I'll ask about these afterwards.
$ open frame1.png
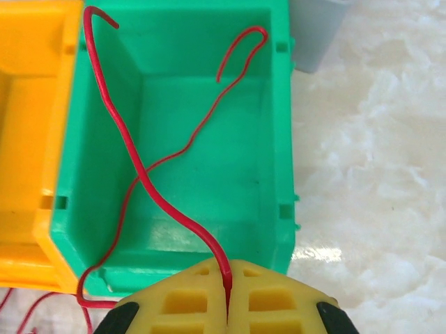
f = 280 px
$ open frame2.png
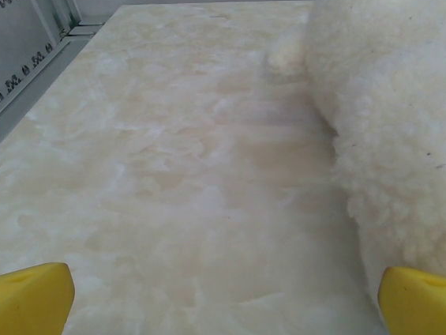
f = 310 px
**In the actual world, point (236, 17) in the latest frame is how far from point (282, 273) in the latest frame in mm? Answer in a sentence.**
It's about 313 millimeters.

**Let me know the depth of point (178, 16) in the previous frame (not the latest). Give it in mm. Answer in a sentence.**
I'd estimate 169 millimeters.

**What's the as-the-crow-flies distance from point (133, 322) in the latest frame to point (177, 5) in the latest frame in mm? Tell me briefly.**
approx 385 millimeters

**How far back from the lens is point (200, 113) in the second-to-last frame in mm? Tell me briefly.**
About 225 millimeters from the camera.

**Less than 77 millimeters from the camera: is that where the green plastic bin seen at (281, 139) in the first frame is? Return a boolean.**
False

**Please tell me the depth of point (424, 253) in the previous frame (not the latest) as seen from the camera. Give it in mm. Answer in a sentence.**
It's about 197 millimeters away.

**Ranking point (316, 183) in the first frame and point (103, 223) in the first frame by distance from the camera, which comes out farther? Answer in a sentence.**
I'd go with point (316, 183) in the first frame.

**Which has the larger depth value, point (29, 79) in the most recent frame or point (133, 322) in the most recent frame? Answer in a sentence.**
That would be point (29, 79) in the most recent frame.

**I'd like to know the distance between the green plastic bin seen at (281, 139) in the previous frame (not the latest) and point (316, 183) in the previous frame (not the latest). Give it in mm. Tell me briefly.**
Around 88 millimeters.

